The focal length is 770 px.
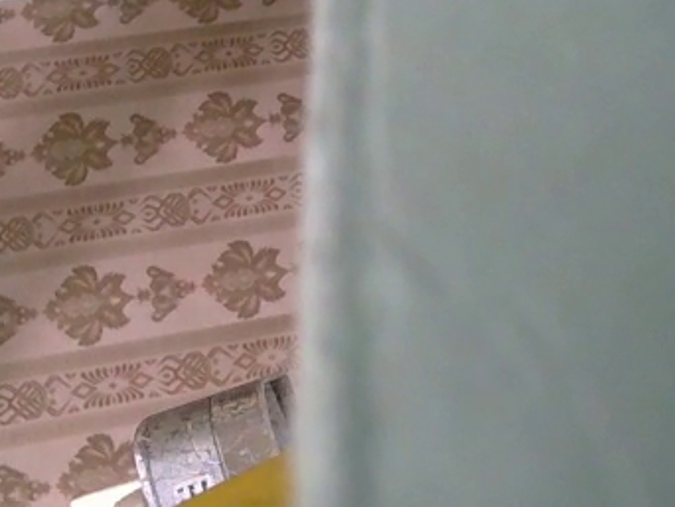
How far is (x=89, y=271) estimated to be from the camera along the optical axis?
68.6cm

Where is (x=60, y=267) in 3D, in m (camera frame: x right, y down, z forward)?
(-0.239, 0.010, 0.686)

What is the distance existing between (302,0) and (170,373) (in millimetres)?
367

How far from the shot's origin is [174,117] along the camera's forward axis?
2.333 ft

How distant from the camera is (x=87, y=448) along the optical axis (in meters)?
0.662

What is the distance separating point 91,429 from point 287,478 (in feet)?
2.064

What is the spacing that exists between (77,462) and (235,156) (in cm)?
28.7

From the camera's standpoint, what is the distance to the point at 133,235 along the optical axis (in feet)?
2.271

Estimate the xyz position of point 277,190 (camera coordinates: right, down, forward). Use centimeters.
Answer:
(-5.4, -5.8, 70.3)

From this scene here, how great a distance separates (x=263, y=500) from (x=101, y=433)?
63.0 centimetres

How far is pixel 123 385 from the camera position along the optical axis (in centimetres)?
67.2

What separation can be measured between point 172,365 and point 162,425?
555 millimetres

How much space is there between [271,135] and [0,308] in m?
0.274

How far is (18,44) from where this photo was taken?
0.717m

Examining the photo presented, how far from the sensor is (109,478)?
0.660 meters

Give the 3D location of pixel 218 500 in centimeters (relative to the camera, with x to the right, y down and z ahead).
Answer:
(-1.1, 2.3, 7.6)

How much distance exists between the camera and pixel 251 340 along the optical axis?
0.681 metres

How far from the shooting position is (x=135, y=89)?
714 mm
